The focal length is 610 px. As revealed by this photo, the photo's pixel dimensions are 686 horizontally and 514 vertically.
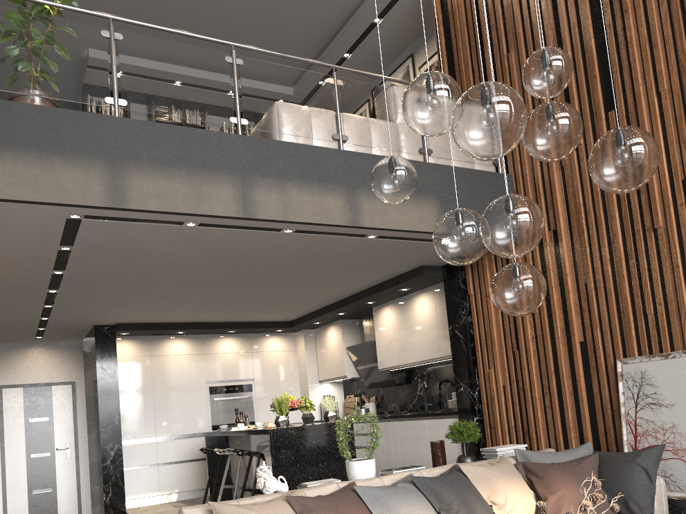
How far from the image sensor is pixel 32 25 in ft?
13.2

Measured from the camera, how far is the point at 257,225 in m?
4.46

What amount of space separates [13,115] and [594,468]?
4.31 m

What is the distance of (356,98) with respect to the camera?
16.8 feet

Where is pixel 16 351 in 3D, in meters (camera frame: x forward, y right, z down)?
(8.47, -4.60, 1.33)

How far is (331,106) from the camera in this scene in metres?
4.98

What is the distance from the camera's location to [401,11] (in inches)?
295

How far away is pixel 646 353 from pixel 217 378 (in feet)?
19.6

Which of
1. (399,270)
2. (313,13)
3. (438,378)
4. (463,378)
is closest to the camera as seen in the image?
(463,378)

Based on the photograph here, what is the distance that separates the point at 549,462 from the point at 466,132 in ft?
10.2

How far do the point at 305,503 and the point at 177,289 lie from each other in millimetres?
3503

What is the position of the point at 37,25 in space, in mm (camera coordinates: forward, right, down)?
(4034, -1889, -1409)

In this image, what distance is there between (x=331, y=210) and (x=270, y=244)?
2.13 feet

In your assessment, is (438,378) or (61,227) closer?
(61,227)

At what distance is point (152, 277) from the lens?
221 inches

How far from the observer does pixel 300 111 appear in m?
4.83

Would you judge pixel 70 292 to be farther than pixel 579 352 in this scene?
Yes

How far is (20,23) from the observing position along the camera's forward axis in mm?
3987

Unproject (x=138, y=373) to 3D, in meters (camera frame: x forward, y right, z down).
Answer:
(8.14, -2.80, 1.58)

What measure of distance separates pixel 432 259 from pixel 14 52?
3750 mm

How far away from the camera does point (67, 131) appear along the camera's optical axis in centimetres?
386

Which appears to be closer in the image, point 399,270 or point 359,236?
point 359,236

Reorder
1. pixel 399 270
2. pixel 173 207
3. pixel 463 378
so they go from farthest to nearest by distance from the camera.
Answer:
pixel 399 270
pixel 463 378
pixel 173 207
